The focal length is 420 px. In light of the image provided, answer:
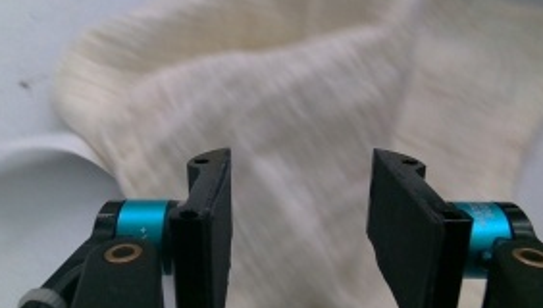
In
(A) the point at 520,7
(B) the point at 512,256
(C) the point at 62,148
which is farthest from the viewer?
(A) the point at 520,7

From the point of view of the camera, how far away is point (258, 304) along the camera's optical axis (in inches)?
5.77

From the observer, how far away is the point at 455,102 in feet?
0.715

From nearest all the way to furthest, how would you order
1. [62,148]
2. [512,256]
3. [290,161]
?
[512,256]
[290,161]
[62,148]

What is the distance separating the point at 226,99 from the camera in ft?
0.509

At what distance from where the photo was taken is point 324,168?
15.2cm

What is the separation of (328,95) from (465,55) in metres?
0.131

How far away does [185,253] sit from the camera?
7.1 centimetres

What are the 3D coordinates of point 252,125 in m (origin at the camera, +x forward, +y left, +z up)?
(0.150, 0.007, 0.010)

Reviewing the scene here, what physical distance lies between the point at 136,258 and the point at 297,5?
0.638 ft

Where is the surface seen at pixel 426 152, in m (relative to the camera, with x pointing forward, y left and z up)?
(0.196, -0.072, 0.000)

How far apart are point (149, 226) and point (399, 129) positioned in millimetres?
154

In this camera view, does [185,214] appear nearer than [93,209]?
Yes

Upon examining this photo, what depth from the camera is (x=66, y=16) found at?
0.243 m

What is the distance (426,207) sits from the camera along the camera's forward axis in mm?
76

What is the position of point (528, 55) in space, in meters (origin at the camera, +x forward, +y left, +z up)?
(0.247, -0.150, 0.058)

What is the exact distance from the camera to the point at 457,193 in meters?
0.183

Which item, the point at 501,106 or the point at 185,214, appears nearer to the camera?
the point at 185,214

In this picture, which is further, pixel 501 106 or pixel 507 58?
pixel 507 58

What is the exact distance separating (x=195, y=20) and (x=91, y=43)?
5.5 cm

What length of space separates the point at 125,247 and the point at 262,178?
84 millimetres

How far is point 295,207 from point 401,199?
0.261 ft

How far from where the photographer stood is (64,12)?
0.802 ft
